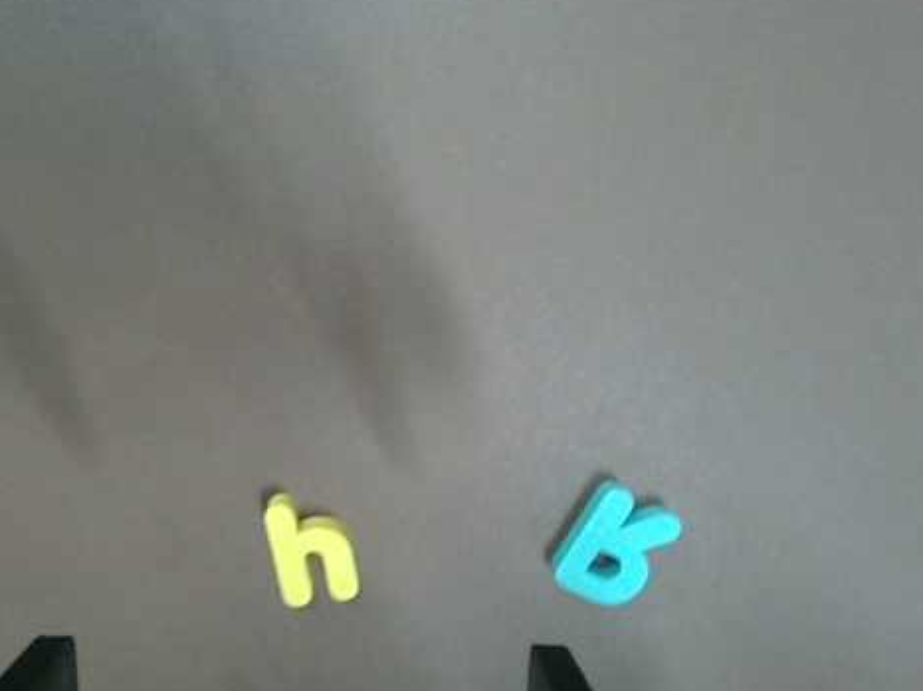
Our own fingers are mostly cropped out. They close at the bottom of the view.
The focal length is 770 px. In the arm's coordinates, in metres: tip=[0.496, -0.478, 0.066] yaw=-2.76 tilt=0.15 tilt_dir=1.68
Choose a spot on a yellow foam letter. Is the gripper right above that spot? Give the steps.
Yellow foam letter: pixel (296, 539)
Going straight down, the gripper lands at: (326, 549)
Error right in the picture ≈ -0.008 m
Error up in the picture ≈ 0.003 m
Picture right, in the arm's axes = (cos(yaw), sin(yaw)) = (cos(-2.76), sin(-2.76)) = (-0.928, -0.372)
Picture up, in the arm's axes = (-sin(yaw), cos(yaw)) = (0.372, -0.928)
Move = error right · picture right + error up · picture up = -0.008 · (-0.928, -0.372) + 0.003 · (0.372, -0.928) = (0.009, 0.000) m
Target = tip + move = (0.496, -0.478) + (0.009, 0.000) = (0.505, -0.478) m
Length of the move = √(0.009² + 0.000²) = 0.009 m
Lined up (within 0.02 m)? 0.009 < 0.02, so yes
